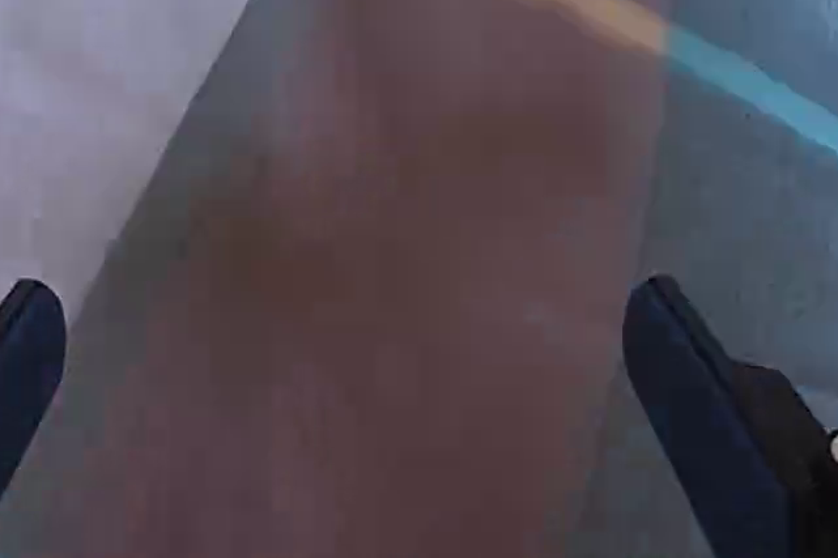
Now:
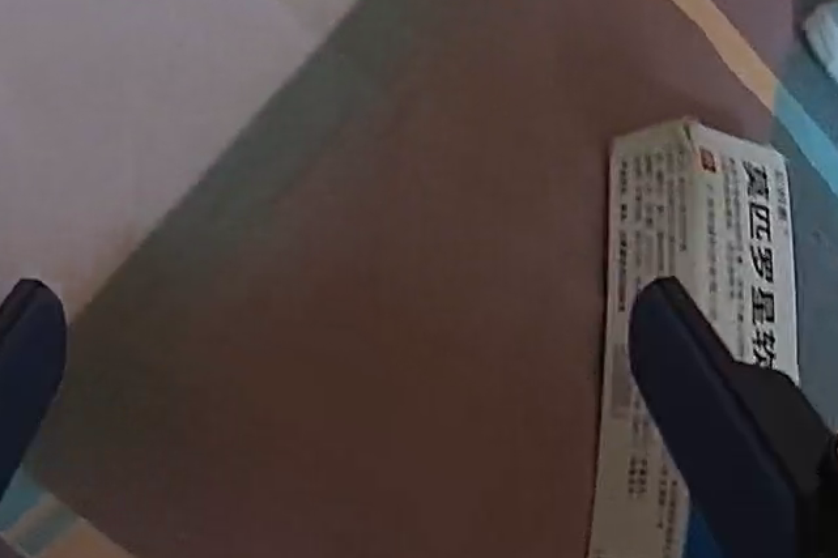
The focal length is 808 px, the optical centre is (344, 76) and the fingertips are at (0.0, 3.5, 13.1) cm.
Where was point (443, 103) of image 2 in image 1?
[299, 156]
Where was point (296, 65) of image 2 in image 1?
[152, 169]
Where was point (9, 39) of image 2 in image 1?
out of view
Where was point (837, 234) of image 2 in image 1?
[772, 147]
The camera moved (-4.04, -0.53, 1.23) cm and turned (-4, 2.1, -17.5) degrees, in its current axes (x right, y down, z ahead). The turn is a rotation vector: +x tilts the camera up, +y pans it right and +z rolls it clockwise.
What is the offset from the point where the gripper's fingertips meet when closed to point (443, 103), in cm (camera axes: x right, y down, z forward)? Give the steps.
In image 1: (299, 156)
Lens distortion: small
Without the rotation = (299, 156) rotated by (4, -2.1, 17.5) degrees = (256, 79)
Parallax in x = 256 - 443 = -187 px
Pixels from centre = 256 - 344 = -88 px
Depth = (focal length * move right - pixels from centre * move ahead) / parallax = (808 * (-4.04) - (-88) * 1.23) / (-187) = (-3264.32 - (-108.24)) / (-187) = -3156.08 / (-187) = 16.9 cm
Right of the camera = (x - centre x) * depth / focal length = (443 - 344) * 16.9 / 808 = 2.1 cm
Down from the camera = (y - centre y) * depth / focal length = (103 - 76) * 16.9 / 808 = 0.6 cm
From the fingertips = (right, down, depth) - fingertips = (2.1, 0.6, 16.9) - (0.0, 3.5, 13.1) = (2.1, -2.9, 3.8) cm
Between the fingers? no
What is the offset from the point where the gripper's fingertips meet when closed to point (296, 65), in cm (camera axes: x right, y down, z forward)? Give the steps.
In image 1: (152, 169)
Lens distortion: small
Without the rotation = (152, 169) rotated by (4, -2.1, 17.5) degrees = (111, 47)
Parallax in x = 111 - 296 = -185 px
Pixels from centre = 111 - 344 = -233 px
Depth = (focal length * move right - pixels from centre * move ahead) / parallax = (808 * (-4.04) - (-233) * 1.23) / (-185) = (-3264.32 - (-286.59)) / (-185) = -2977.73 / (-185) = 16.1 cm
Right of the camera = (x - centre x) * depth / focal length = (296 - 344) * 16.1 / 808 = -1.0 cm
Down from the camera = (y - centre y) * depth / focal length = (65 - 76) * 16.1 / 808 = -0.2 cm
From the fingertips = (right, down, depth) - fingertips = (-1.0, -0.2, 16.1) - (0.0, 3.5, 13.1) = (-1.0, -3.7, 3.0) cm
Between the fingers? no
